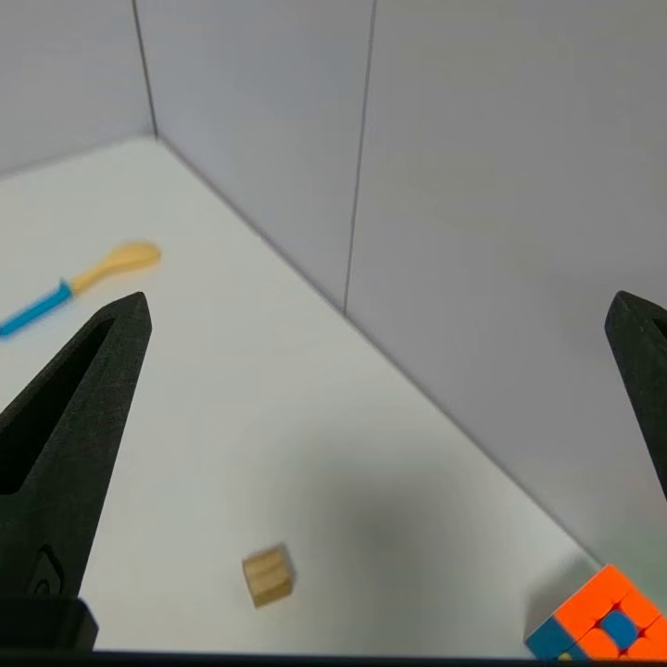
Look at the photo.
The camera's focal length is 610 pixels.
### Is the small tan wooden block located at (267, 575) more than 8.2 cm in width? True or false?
false

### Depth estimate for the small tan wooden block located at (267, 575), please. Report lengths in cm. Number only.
41.4

